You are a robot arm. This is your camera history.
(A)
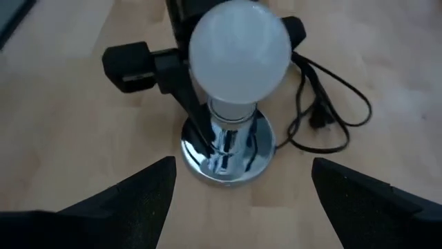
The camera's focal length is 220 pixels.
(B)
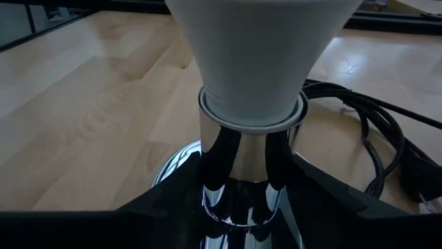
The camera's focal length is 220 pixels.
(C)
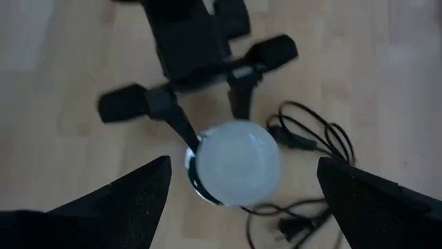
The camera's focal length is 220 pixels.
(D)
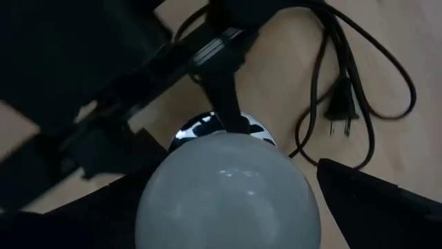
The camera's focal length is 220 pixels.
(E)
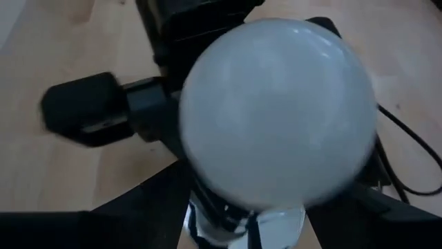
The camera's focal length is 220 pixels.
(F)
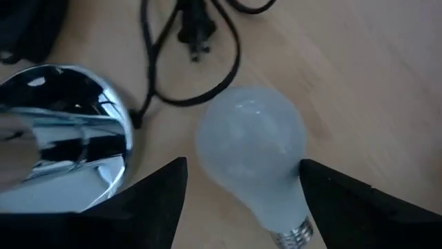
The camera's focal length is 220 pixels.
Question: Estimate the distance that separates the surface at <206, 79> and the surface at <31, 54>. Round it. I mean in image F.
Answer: The surface at <31, 54> lies at a distance from the surface at <206, 79> of about 12 cm.

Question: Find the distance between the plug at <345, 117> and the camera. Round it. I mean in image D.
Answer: Measured from the camera, the plug at <345, 117> is 20 cm away.

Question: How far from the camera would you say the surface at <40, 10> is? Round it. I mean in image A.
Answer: The distance between the lens and the surface at <40, 10> is 35 cm.

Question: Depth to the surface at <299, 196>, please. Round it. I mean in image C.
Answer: The surface at <299, 196> lies at roughly 29 cm from the camera.

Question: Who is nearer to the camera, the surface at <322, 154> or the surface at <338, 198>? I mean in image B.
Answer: For the surface at <322, 154> versus the surface at <338, 198>, closer to the camera is the surface at <338, 198>.

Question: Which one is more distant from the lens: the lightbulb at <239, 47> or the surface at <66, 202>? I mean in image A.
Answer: As for the lightbulb at <239, 47> and the surface at <66, 202>, the farther away is the surface at <66, 202>.

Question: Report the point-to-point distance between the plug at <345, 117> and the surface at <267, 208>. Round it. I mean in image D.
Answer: A straight line from the plug at <345, 117> to the surface at <267, 208> would be 17 cm long.

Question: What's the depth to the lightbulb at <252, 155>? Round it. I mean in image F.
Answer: From the lens, the lightbulb at <252, 155> is about 11 cm away.

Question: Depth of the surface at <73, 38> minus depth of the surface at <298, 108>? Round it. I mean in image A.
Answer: From the camera, the surface at <73, 38> is more distant than the surface at <298, 108> by 5 cm.

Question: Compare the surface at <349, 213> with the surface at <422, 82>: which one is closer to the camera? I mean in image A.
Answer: Of the surface at <349, 213> and the surface at <422, 82>, the lower depth value goes to the surface at <349, 213>.

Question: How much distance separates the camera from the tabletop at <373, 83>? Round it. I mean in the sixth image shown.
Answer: The camera depth at the tabletop at <373, 83> is 14 cm.

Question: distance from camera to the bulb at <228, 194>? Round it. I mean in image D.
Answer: The camera is separated from the bulb at <228, 194> by 7 cm.

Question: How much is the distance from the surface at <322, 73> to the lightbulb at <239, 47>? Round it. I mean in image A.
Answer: The Euclidean distance from the surface at <322, 73> to the lightbulb at <239, 47> measures 24 cm.

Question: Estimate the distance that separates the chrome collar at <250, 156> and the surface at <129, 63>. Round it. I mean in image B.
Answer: The distance of the chrome collar at <250, 156> from the surface at <129, 63> is about 26 cm.

